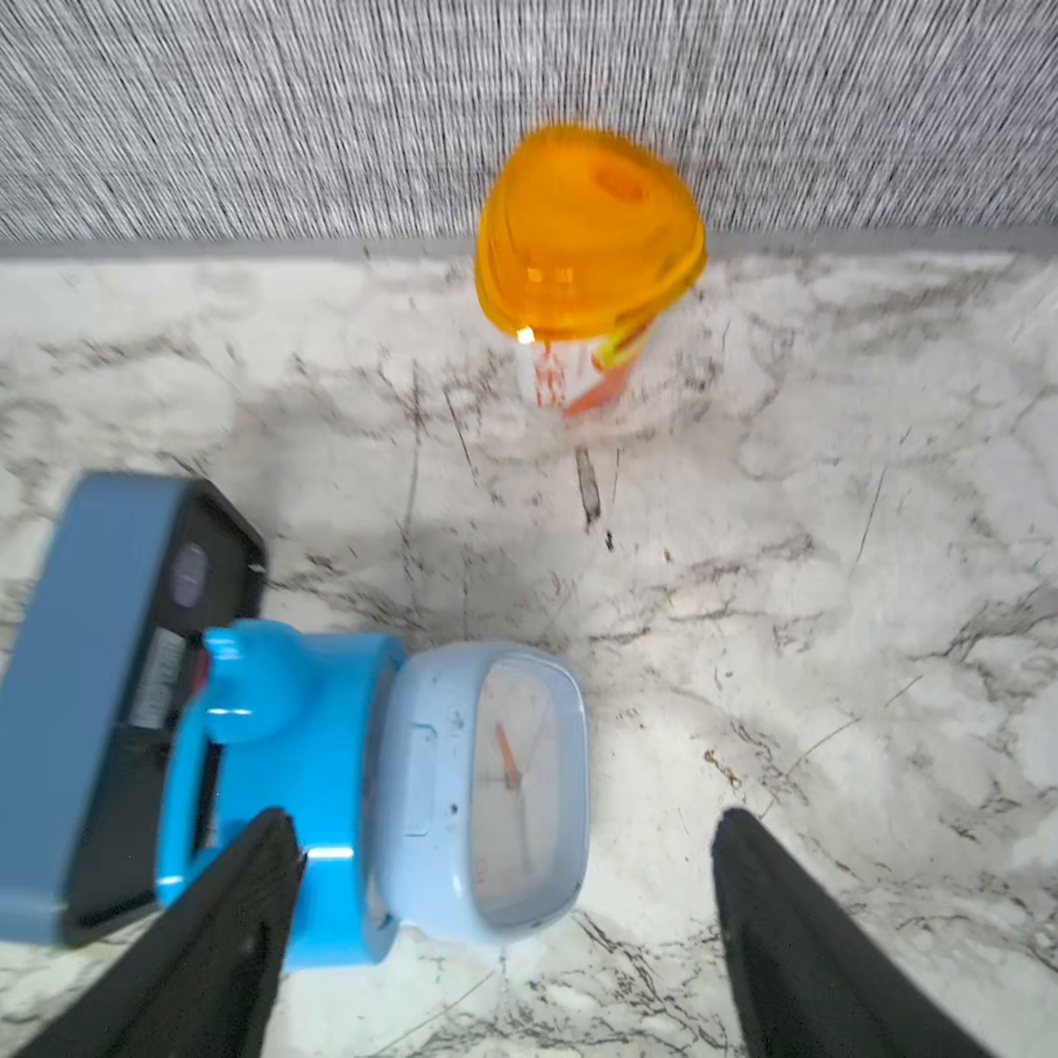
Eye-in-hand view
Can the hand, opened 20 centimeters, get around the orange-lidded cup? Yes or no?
Yes.
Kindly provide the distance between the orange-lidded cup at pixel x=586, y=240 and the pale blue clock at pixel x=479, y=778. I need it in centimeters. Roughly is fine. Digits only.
20
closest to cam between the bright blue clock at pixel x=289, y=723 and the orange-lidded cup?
bright blue clock
